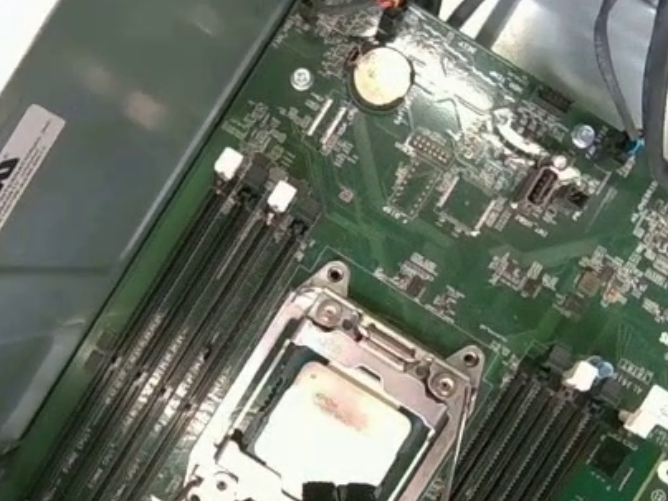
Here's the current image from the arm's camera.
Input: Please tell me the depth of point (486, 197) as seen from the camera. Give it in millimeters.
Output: Approximately 234 mm.
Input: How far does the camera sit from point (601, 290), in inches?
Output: Around 9.2 in.
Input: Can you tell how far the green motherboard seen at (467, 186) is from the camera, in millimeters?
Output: Its depth is about 234 mm.
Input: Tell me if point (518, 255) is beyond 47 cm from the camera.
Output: no
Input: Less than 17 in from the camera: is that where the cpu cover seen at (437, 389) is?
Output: yes
